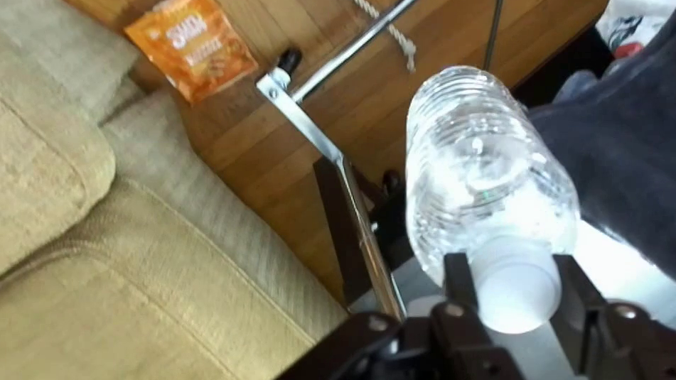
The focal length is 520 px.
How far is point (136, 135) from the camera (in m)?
0.679
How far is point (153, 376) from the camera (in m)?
0.572
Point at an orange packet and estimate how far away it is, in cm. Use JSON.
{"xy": [195, 42], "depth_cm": 82.9}
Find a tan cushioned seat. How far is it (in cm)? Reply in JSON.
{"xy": [96, 313], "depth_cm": 52.2}
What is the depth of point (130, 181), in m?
0.588
